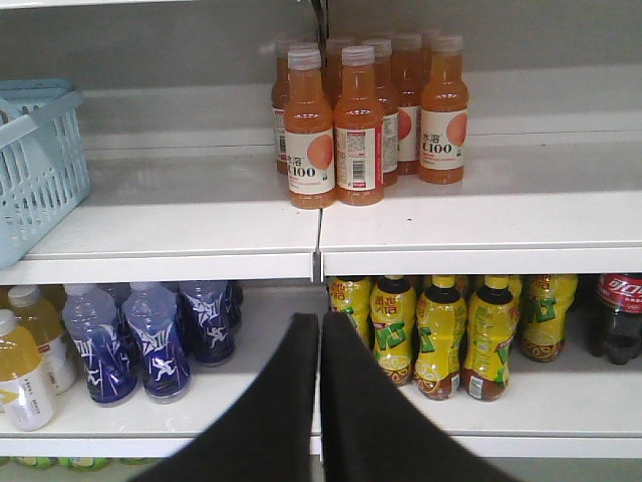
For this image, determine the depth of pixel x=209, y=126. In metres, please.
0.863
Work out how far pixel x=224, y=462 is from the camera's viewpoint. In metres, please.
0.061
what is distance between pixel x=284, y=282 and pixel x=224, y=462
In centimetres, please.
97.1
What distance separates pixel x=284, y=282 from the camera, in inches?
40.4
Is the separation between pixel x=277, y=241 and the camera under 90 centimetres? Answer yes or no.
Yes.
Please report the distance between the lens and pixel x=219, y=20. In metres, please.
0.790
